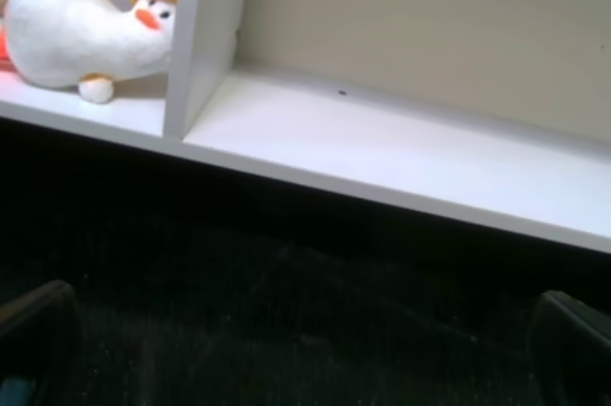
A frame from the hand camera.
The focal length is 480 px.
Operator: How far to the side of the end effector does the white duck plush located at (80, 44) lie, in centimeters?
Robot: left: 15.2 centimeters
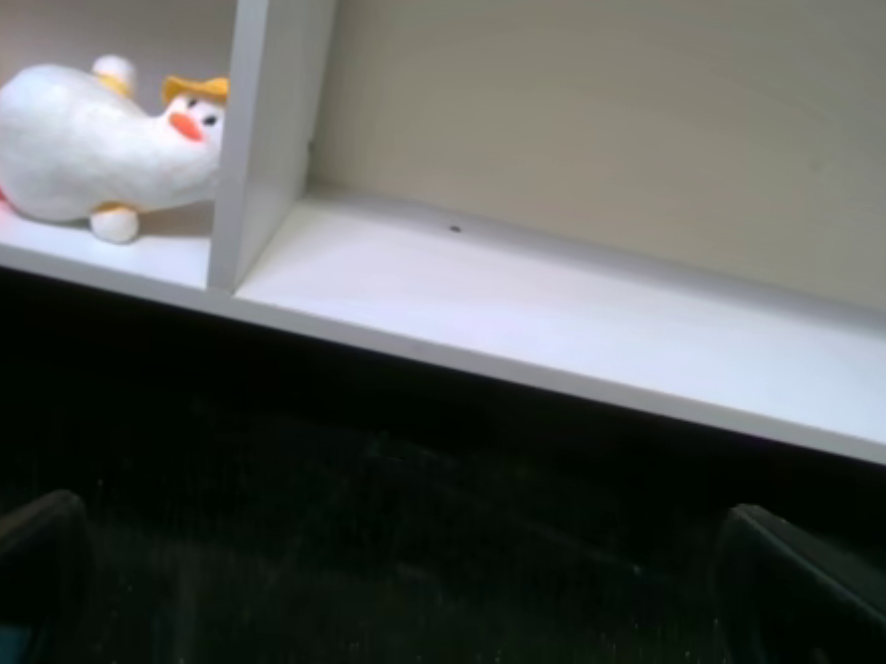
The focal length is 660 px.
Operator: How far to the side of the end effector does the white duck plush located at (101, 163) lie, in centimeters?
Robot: left: 14.9 centimeters
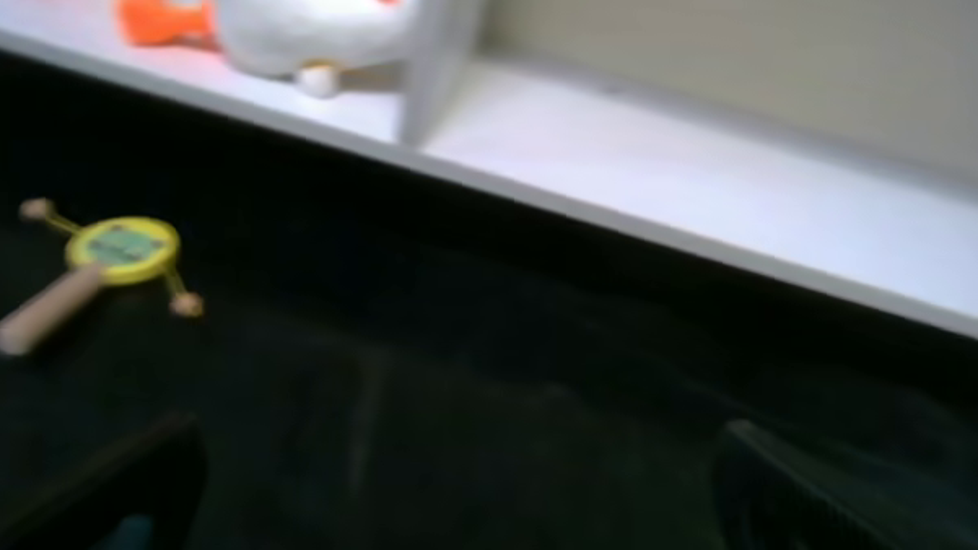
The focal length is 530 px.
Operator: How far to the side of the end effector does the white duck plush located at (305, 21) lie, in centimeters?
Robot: left: 8.6 centimeters
